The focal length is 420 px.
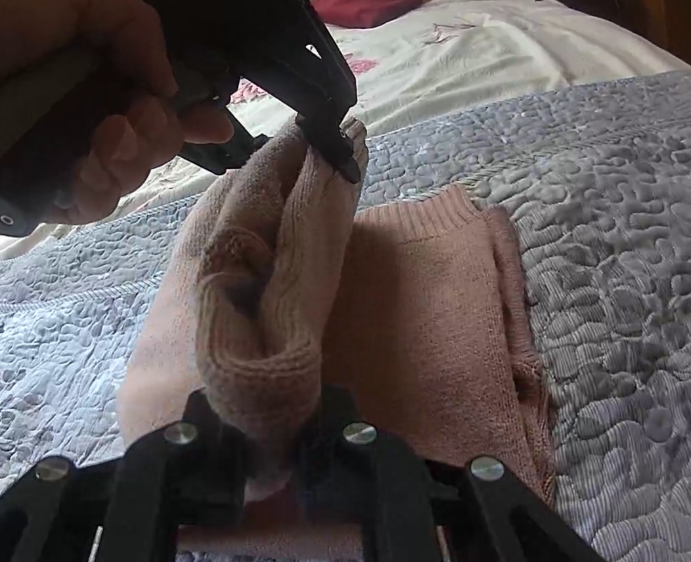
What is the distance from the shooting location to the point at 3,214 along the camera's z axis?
0.084 metres

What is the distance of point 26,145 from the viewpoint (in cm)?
8.1

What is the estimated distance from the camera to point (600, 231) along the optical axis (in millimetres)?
266

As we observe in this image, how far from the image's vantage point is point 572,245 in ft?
0.870

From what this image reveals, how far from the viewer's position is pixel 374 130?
1.681 ft

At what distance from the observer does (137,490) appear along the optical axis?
58mm

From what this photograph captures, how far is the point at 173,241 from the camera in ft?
1.683

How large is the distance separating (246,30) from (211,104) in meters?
0.036

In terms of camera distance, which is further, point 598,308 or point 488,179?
point 488,179

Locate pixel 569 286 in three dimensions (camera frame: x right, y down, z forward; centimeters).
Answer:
(14.9, 0.5, 24.5)

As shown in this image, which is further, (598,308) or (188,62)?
(598,308)

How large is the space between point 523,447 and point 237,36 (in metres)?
0.221

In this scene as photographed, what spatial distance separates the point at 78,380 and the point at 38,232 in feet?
1.583

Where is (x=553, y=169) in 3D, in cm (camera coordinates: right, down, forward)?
(18.5, -9.1, 32.1)

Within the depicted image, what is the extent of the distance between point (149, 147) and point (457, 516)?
0.427 ft

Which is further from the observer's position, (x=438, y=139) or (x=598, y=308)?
(x=438, y=139)

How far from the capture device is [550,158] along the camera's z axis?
0.337m
